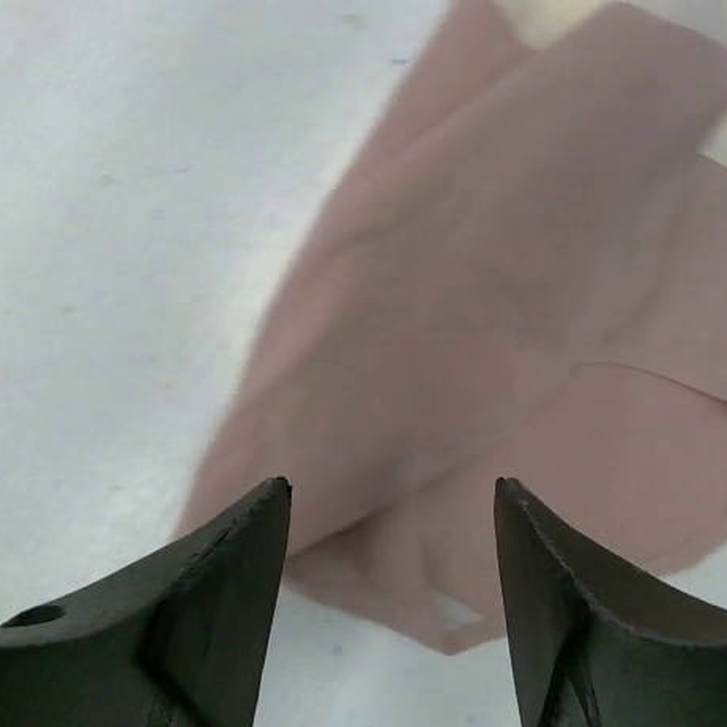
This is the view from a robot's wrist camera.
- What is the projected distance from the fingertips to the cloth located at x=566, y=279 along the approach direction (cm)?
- 9.8 cm more.
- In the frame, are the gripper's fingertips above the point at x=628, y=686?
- Yes.
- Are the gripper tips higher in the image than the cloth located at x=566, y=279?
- No.
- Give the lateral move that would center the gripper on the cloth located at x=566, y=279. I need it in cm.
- Something like 6.0 cm right.
